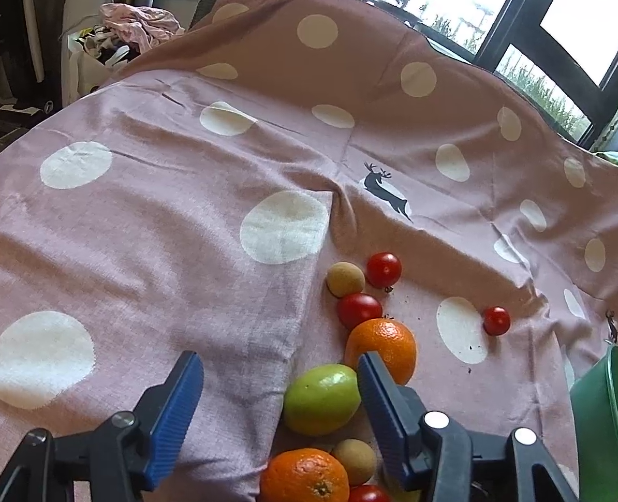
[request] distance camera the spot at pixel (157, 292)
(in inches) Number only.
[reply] 7.0
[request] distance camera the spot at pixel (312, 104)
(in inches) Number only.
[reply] 17.9
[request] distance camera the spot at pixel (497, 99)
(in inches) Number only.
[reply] 18.6
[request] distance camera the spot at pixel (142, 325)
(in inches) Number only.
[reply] 6.3
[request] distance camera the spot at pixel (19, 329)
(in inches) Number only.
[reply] 4.7
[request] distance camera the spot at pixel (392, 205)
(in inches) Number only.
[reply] 13.4
